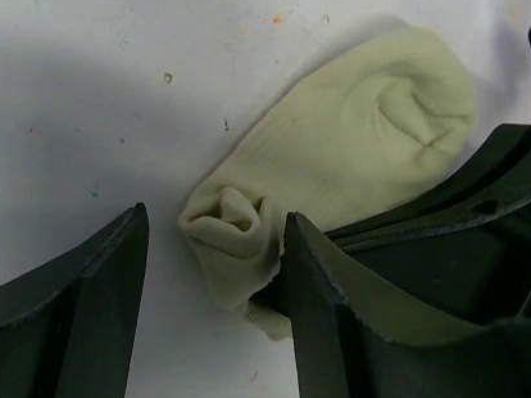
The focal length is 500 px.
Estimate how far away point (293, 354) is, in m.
0.21
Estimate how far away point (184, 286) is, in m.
0.17
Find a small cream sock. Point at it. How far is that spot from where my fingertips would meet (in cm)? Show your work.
Where the fingertips would meet: at (215, 221), depth: about 14.9 cm
Small cream sock: at (372, 129), depth: about 19.1 cm
Ahead = object depth - fingertip depth = 19.1 - 14.9 = 4.2 cm
Right of the fingertips: about 5.8 cm
Down from the fingertips: about -3.0 cm
Distance = sqrt(ahead^2 + right^2 + down^2) = sqrt(4.2^2 + 5.8^2 + (-3.0)^2) = 7.8 cm
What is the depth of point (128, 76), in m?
0.14
